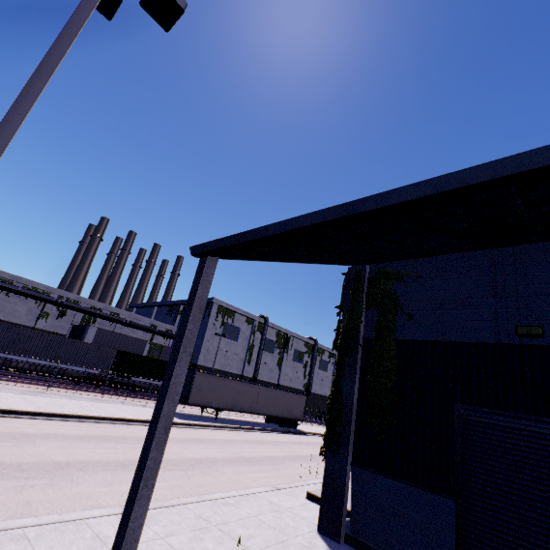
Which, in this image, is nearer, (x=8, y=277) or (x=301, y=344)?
(x=8, y=277)

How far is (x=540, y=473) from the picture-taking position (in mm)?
6296

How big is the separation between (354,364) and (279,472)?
8834mm

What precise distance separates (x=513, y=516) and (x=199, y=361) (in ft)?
150

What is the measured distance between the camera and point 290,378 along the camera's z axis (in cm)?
6457

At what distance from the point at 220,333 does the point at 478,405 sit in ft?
157

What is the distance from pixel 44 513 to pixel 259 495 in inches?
233

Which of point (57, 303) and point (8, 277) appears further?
point (57, 303)

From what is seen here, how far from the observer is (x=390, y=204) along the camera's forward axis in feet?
11.3

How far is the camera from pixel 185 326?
17.7 ft

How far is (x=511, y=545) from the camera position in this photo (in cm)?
616

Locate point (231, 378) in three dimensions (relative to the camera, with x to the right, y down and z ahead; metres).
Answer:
(-3.98, 9.46, 28.12)

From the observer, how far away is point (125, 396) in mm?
28509

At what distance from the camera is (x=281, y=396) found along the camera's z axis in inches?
1279

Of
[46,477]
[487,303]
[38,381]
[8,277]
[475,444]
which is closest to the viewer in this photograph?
[475,444]

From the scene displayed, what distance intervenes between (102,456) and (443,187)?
541 inches

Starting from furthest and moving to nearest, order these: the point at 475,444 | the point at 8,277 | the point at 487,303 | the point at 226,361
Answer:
the point at 226,361 → the point at 8,277 → the point at 487,303 → the point at 475,444

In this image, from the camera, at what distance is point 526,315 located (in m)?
7.27

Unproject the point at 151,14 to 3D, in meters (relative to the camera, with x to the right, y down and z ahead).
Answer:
(-2.50, -5.25, 6.19)

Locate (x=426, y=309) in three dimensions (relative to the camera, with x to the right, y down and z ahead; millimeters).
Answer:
(4248, 987, 8749)

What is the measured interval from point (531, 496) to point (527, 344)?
3.01 meters

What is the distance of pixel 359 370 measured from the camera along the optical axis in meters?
9.28

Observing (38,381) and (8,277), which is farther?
(8,277)
